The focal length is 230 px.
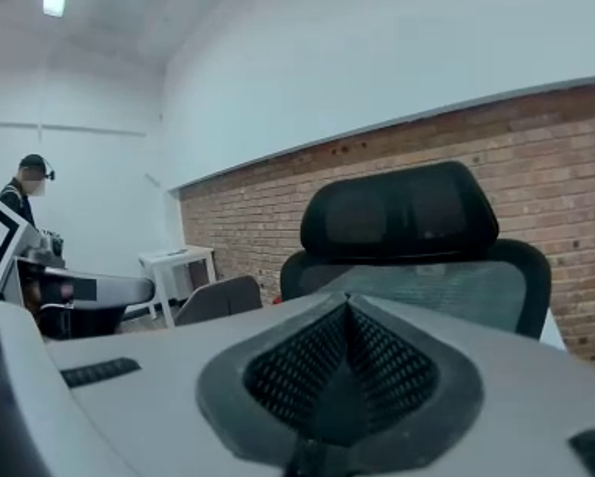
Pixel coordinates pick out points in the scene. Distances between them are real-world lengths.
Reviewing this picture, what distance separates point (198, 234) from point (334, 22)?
7.789 ft

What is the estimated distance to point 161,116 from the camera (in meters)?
2.591

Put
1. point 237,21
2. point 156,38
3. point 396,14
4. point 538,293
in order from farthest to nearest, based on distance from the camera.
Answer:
1. point 156,38
2. point 237,21
3. point 396,14
4. point 538,293

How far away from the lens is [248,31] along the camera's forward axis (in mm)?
1303

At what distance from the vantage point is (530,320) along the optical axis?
259mm

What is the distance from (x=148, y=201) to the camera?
2683 millimetres

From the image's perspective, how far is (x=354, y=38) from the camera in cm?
82.7

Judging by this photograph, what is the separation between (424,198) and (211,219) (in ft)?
7.328

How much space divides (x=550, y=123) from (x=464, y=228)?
808 mm

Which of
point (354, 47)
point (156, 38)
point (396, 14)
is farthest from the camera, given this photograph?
point (156, 38)

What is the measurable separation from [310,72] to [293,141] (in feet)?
1.272

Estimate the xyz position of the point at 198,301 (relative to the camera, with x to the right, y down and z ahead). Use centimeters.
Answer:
(-41.6, 27.2, 100.0)

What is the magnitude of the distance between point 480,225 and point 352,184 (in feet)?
0.790

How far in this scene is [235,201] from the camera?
194.8 cm

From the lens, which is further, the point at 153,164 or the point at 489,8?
the point at 153,164

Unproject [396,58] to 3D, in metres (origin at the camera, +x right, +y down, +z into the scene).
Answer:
(0.396, -0.747, 0.735)

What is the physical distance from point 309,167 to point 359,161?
1.112 feet

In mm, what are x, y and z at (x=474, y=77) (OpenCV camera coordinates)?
(635, -569, 564)

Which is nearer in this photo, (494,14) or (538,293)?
(538,293)

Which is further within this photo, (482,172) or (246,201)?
(246,201)

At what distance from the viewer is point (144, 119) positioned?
2.491 meters

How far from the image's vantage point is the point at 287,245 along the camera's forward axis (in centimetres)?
161.9

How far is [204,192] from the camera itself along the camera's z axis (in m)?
2.317
